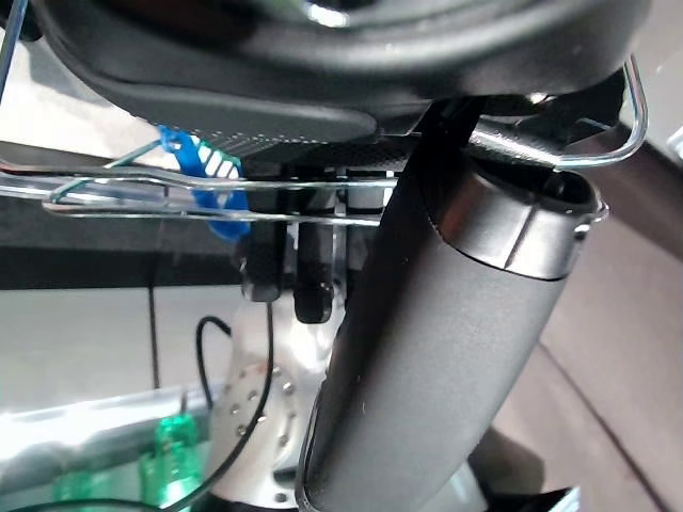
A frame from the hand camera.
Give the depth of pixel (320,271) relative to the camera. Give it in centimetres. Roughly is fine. 18 centimetres
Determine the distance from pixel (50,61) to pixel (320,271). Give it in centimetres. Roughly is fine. 71 centimetres
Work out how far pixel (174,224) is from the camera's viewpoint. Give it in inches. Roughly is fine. 30 inches
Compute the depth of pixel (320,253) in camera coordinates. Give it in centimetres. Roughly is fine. 18 centimetres
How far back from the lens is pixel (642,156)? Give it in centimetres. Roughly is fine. 84 centimetres
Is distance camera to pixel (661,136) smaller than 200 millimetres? No
